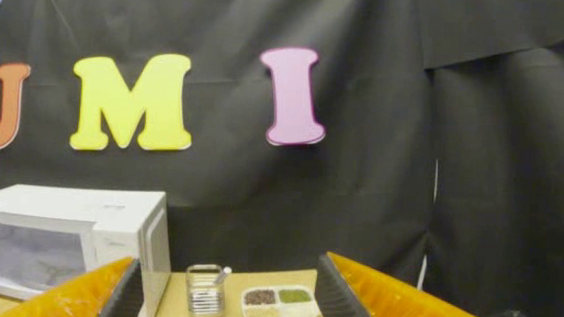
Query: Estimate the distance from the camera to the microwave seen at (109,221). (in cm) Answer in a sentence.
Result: It's roughly 56.7 centimeters from the lens.
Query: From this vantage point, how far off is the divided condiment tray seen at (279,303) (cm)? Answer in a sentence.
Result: It's about 71.1 centimeters away.
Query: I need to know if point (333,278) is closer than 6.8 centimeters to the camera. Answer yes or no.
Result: no
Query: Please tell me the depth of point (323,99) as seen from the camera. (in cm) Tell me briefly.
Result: Around 98.8 centimeters.
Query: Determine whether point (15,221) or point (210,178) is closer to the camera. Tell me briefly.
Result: Should be point (15,221).
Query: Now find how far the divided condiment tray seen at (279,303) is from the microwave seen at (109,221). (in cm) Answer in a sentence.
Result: It's about 40.7 centimeters.
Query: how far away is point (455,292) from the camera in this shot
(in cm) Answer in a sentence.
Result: Its depth is about 88.9 centimeters.
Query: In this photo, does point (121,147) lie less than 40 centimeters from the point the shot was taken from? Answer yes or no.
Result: no
